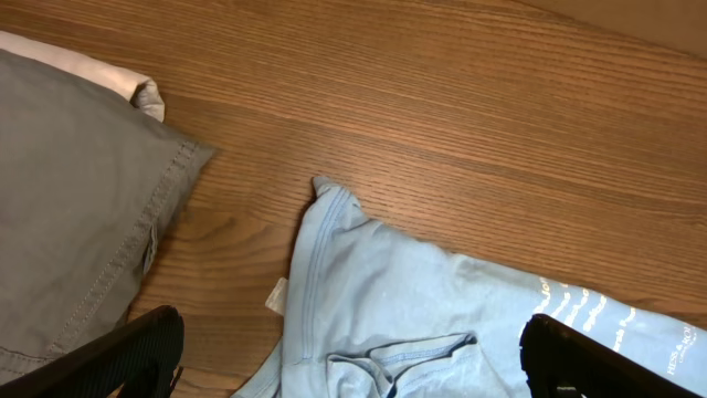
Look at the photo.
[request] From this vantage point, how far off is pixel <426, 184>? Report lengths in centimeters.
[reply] 31.8 cm
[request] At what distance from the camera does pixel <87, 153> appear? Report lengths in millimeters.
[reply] 216 mm
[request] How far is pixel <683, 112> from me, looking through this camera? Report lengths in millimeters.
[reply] 365 mm
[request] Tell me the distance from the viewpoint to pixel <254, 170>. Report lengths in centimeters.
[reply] 29.5 cm
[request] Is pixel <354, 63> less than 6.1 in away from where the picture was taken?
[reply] no
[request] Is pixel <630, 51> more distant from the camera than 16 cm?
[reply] yes
